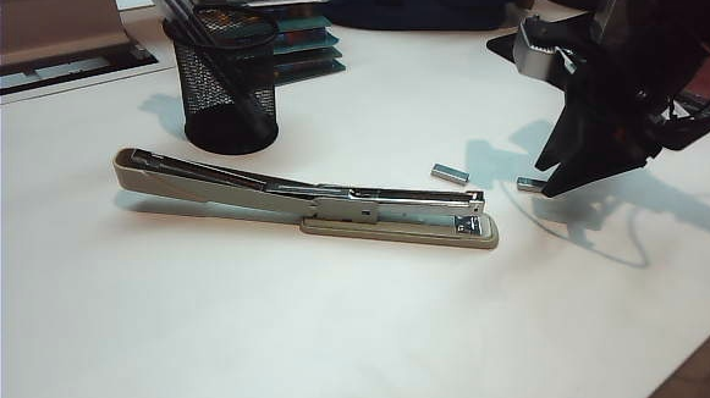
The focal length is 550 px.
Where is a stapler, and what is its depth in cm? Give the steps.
Location: (435, 217)
Edge pixels: (118, 177), (494, 224)
Size in the image = √((494 − 118)² + (224 − 177)²) = 379 px
Actual size ≈ 29.0 cm
Distance = focal length × actual size ÷ size in the image = 550 × 29.0 ÷ 379 = 42.1 cm
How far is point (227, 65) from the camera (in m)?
0.450
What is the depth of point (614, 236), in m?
0.484
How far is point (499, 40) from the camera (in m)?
0.742
